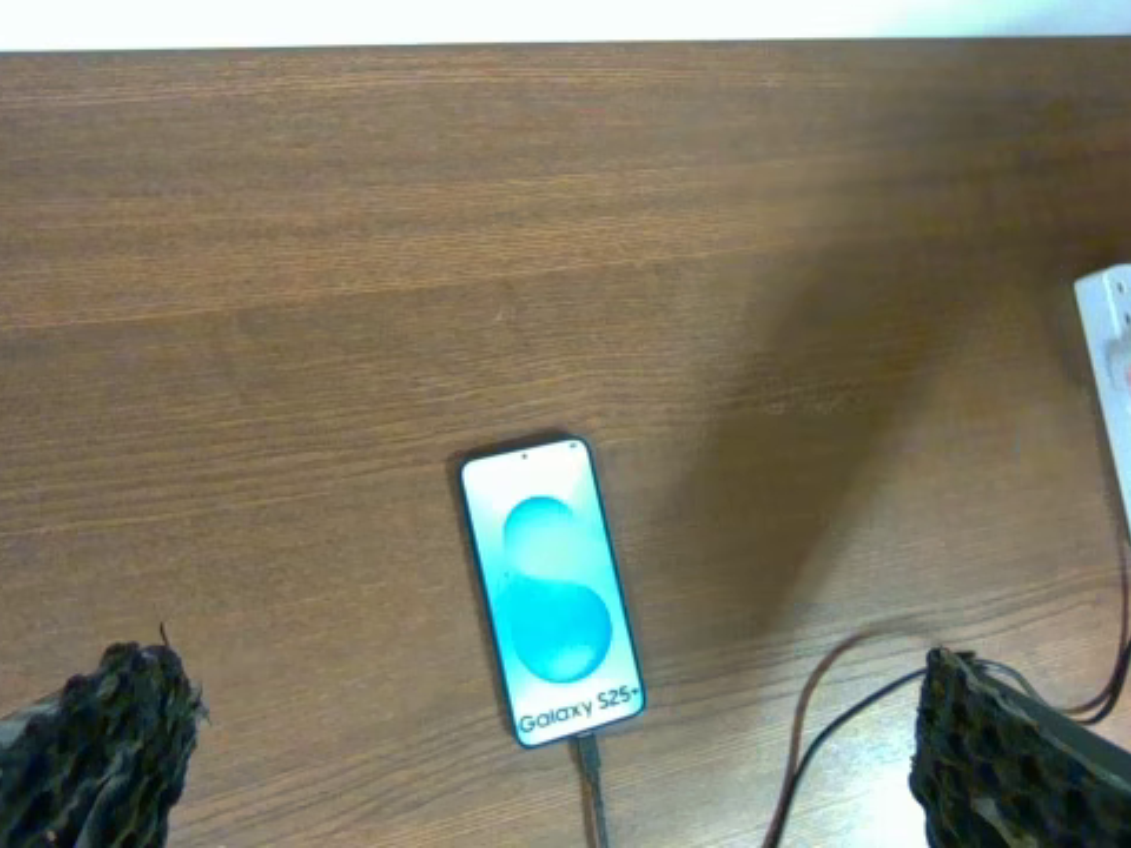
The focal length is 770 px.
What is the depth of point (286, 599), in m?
0.392
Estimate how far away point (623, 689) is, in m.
0.422
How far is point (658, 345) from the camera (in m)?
0.466
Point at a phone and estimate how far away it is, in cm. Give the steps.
Pixel: (559, 623)
Edges: (520, 449), (583, 731)
Apparent span = √((583 − 520)² + (731 − 449)²) = 289 px
Real span ≈ 15.7 cm
Distance from the camera = focal length × real span ÷ apparent span = 770 × 15.7 ÷ 289 = 41.8 cm
